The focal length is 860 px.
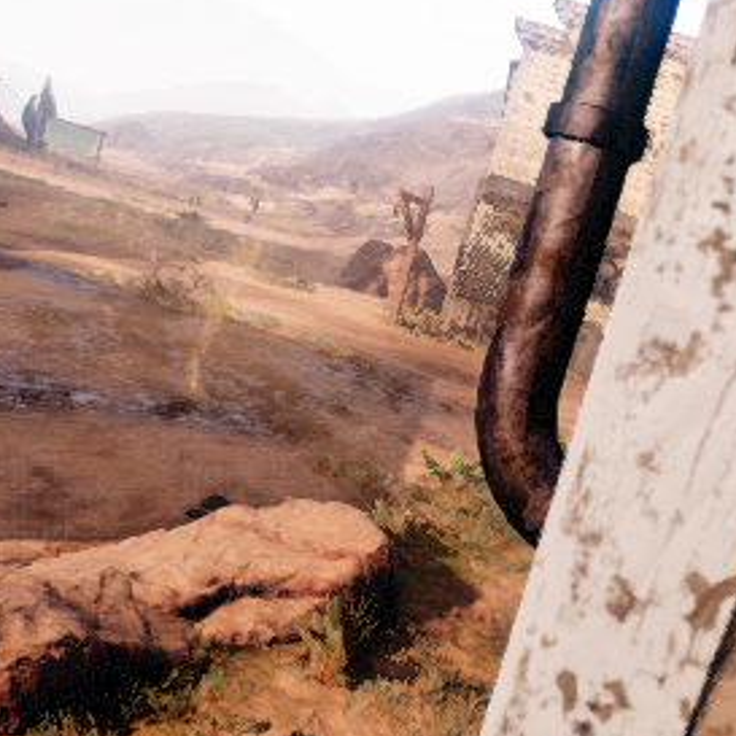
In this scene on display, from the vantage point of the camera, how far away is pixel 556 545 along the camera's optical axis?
655 millimetres

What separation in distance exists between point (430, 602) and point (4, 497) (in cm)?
299

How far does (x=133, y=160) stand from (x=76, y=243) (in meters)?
53.0

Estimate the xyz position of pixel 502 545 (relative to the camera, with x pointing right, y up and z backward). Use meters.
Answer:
(1.26, -1.60, -7.72)

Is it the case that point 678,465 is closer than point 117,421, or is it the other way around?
point 678,465

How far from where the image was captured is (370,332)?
18604 mm

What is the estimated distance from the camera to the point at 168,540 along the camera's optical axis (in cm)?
595

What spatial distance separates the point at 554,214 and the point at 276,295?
62.4 ft

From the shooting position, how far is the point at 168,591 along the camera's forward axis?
519cm

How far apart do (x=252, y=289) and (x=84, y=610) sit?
15788mm

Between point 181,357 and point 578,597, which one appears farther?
point 181,357

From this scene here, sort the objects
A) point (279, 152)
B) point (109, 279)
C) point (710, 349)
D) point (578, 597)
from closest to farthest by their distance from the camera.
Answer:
point (710, 349) → point (578, 597) → point (109, 279) → point (279, 152)

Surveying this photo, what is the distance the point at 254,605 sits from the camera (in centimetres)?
535

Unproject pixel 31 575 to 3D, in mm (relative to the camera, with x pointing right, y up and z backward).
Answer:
(-1686, -1066, -4843)

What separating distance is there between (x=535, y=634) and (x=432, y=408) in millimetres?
12160

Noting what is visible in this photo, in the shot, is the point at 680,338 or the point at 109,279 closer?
the point at 680,338

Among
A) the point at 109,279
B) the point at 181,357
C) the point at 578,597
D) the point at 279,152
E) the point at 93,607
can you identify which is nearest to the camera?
the point at 578,597

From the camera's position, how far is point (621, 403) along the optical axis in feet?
2.01

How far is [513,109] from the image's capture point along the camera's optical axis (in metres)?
21.9

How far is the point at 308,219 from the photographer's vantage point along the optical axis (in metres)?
53.1

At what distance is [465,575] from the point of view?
6834 millimetres

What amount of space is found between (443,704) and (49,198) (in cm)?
2481

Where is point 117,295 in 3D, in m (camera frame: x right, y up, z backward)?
(-3.84, 1.18, -14.56)
